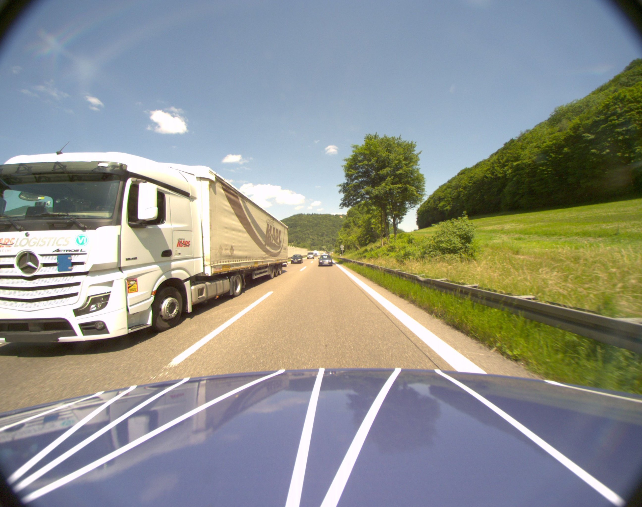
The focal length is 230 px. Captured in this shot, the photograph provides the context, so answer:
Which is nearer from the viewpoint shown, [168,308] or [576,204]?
[168,308]

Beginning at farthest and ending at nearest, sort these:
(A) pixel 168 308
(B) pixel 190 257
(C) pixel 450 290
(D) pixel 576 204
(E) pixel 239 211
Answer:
(D) pixel 576 204
(E) pixel 239 211
(C) pixel 450 290
(B) pixel 190 257
(A) pixel 168 308

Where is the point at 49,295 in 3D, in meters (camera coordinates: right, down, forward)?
(-4.27, 0.62, 3.53)

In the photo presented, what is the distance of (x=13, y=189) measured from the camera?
151 inches

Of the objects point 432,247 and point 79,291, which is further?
point 432,247

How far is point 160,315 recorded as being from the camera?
471cm

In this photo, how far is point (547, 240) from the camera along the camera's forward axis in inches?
756

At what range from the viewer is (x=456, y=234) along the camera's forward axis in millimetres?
14780

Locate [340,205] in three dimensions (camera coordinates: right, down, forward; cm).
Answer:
(265, -733, 3246)

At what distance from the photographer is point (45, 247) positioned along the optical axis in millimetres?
3548

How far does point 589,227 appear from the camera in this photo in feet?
64.0

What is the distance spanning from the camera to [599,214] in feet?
84.2

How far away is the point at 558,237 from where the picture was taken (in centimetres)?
1940

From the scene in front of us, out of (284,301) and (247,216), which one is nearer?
(284,301)

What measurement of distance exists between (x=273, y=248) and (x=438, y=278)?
1010 centimetres

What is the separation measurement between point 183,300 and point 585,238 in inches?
1040

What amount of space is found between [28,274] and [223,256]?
156 inches

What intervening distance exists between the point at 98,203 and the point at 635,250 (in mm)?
23750

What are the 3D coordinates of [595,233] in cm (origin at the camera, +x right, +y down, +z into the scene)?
(2075, -172, 1711)

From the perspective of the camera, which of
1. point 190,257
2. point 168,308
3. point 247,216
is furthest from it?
point 247,216

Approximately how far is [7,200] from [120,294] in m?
2.85

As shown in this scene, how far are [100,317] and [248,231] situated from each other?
6354 millimetres

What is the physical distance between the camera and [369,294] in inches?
347
